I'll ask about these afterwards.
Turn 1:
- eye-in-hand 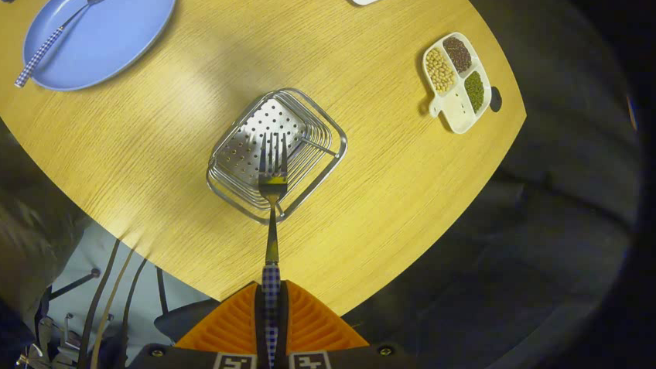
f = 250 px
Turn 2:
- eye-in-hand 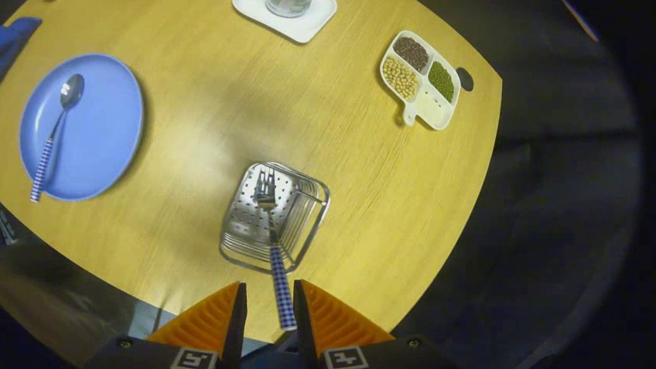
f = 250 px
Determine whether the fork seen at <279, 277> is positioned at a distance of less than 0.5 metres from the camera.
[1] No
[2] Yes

2

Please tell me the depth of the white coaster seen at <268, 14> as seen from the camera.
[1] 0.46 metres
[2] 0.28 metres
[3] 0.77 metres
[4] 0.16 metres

2

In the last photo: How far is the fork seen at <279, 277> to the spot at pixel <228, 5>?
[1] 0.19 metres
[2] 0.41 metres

2

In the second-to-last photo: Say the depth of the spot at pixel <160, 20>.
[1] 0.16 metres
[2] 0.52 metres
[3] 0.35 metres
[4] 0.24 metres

1

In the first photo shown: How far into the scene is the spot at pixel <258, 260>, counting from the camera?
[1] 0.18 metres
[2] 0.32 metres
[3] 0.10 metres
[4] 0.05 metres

2

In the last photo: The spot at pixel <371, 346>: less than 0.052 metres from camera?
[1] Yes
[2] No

2

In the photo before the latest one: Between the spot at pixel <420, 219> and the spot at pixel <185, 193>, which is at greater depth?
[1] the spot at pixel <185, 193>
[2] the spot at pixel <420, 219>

2

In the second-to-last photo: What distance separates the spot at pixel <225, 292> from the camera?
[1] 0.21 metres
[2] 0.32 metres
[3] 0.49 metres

2

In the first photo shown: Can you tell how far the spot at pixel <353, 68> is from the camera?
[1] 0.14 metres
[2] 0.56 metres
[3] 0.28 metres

3

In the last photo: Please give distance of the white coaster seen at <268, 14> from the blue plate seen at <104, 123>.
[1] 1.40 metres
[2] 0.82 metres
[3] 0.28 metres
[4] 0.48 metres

3

